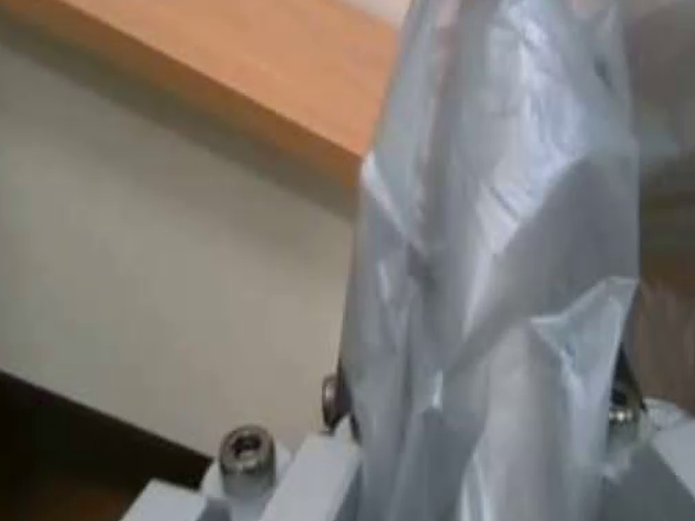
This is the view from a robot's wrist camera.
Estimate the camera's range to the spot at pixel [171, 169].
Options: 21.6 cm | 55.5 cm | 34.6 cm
34.6 cm
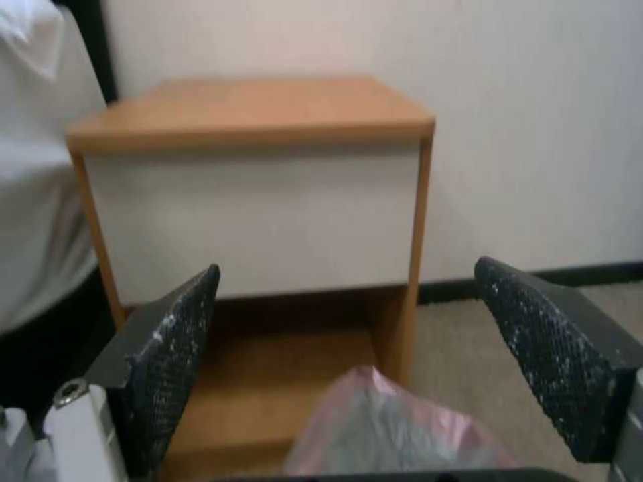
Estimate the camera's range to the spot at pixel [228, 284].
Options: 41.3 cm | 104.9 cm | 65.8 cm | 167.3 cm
41.3 cm
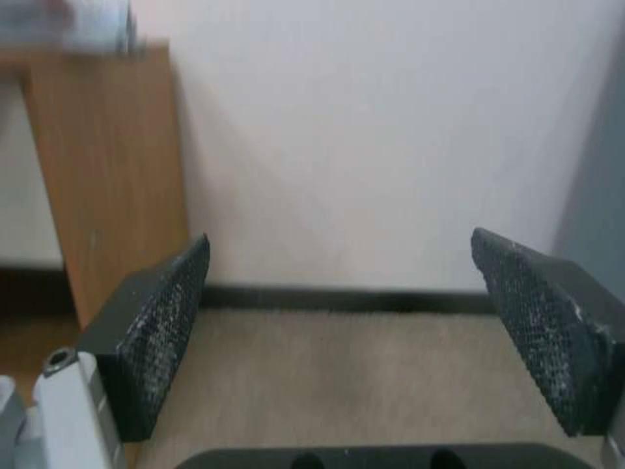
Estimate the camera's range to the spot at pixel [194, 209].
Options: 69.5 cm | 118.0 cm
69.5 cm
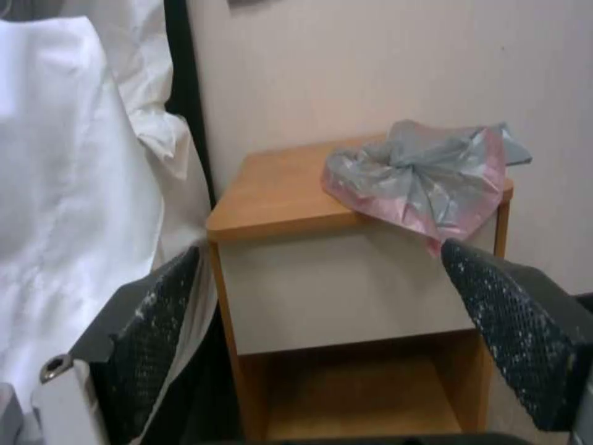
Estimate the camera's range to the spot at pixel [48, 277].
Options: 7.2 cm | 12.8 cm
12.8 cm
